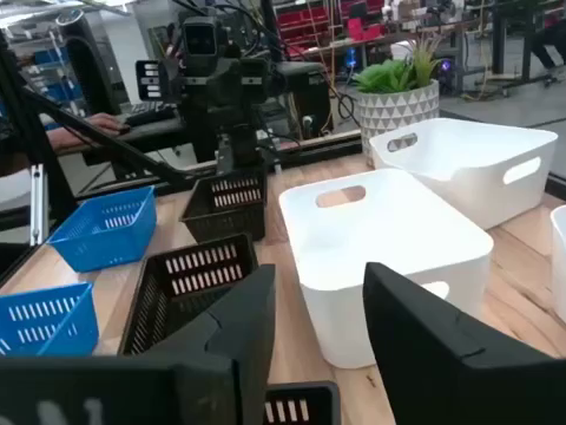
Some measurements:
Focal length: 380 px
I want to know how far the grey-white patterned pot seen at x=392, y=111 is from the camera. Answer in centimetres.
60.2
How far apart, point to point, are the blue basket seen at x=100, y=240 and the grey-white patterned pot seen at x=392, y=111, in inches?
18.5
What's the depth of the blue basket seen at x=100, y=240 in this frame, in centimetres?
50.8
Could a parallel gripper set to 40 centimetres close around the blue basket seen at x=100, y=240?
yes
